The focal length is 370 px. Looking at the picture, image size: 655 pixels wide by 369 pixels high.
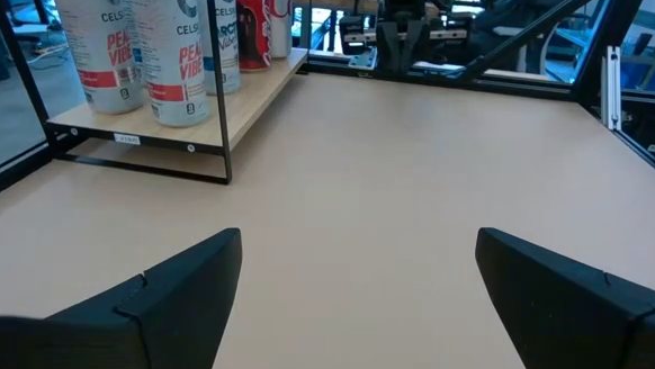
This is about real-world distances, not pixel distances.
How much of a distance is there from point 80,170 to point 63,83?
111.44 inches

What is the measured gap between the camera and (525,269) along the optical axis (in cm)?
8.5

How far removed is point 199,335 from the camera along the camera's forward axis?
0.080 m

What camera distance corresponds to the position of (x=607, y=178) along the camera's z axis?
473 mm

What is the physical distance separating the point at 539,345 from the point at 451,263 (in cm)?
24.7

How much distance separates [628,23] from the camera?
2.078ft

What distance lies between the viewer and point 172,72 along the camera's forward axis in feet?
1.139

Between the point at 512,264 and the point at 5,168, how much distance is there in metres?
0.476

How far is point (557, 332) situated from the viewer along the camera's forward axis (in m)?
0.075

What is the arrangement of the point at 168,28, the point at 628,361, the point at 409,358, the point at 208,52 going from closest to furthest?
the point at 628,361
the point at 409,358
the point at 168,28
the point at 208,52

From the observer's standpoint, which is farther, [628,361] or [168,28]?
[168,28]

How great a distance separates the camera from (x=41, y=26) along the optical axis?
3332 millimetres

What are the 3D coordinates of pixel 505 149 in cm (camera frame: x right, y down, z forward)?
(25.6, -5.1, 52.0)

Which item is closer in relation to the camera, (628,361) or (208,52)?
(628,361)

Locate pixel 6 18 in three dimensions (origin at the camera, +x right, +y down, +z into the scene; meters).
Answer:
(-0.286, -0.148, 0.318)

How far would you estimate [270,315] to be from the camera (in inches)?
10.15

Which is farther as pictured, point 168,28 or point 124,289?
point 168,28

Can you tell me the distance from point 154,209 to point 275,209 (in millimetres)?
116

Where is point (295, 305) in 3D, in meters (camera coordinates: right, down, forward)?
(-0.024, 0.089, 0.267)

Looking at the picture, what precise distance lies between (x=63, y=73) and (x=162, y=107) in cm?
316.5

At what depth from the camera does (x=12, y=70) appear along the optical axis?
9.764ft

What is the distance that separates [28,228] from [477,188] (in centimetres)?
45.5

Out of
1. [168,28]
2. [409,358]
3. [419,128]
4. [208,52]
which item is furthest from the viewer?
[419,128]
